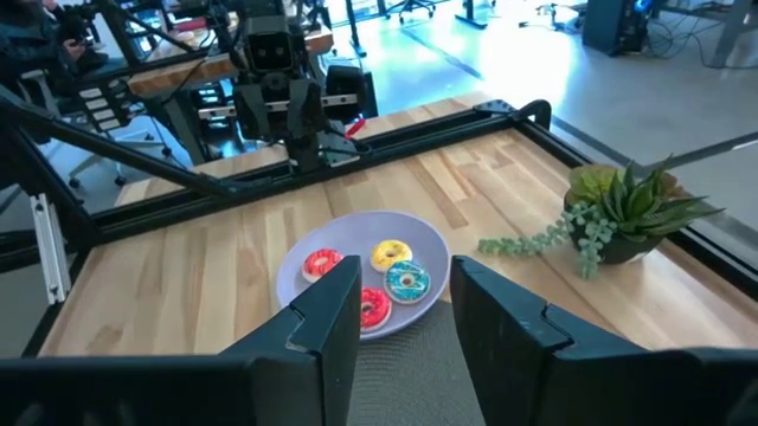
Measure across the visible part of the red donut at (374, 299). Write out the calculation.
True size ≈ 4.2 cm
Edge pixels: (375, 330), (377, 289)
Apparent size = √((377 - 375)² + (330 - 289)²) = 41 px
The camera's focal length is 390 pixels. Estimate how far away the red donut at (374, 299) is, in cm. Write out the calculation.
Distance from the camera = focal length × true size / apparent size = 390 × 4.2 / 41 = 40.0 cm
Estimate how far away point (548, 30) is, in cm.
401.0
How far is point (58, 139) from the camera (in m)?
0.504
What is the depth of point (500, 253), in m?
0.452
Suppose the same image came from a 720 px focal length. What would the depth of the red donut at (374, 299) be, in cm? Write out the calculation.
Distance from the camera = focal length × true size / apparent size = 720 × 4.2 / 41 = 73.8 cm
